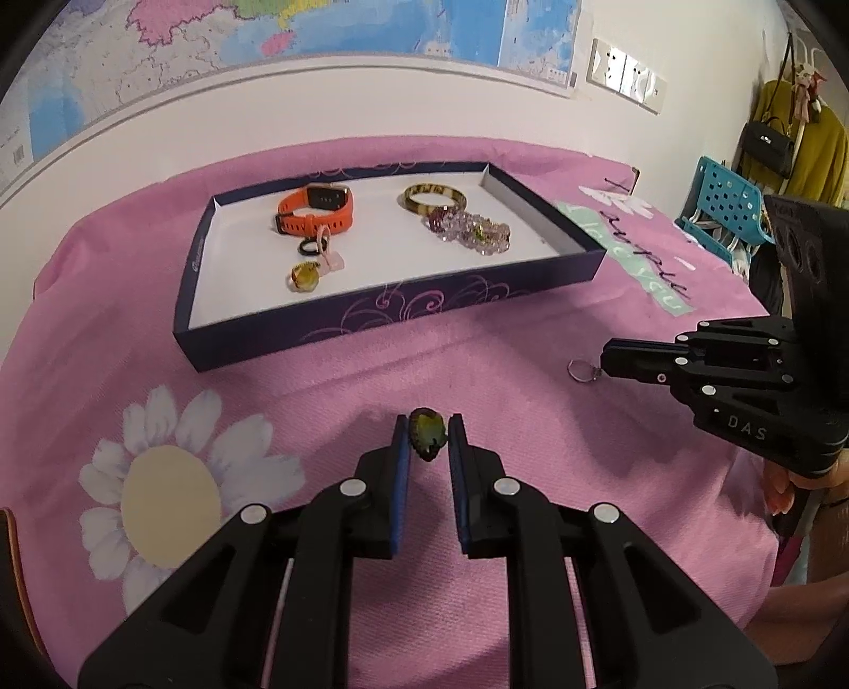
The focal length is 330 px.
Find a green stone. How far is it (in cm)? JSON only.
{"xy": [427, 432], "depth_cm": 12.5}
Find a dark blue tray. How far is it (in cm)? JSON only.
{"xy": [398, 313], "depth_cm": 18.7}
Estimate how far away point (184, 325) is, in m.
0.141
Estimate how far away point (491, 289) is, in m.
0.205
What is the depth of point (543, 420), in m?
0.157
